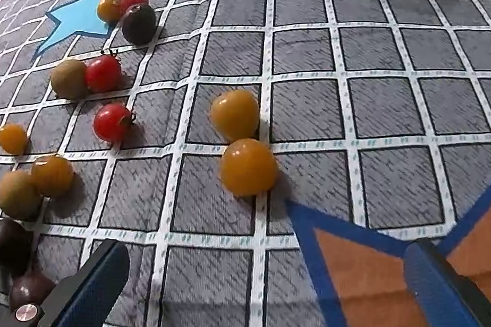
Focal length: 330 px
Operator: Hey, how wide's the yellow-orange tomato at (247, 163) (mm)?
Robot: 22 mm
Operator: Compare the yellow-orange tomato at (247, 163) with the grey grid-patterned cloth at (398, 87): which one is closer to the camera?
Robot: the yellow-orange tomato
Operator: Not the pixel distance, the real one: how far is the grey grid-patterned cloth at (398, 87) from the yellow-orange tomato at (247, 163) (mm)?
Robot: 90 mm
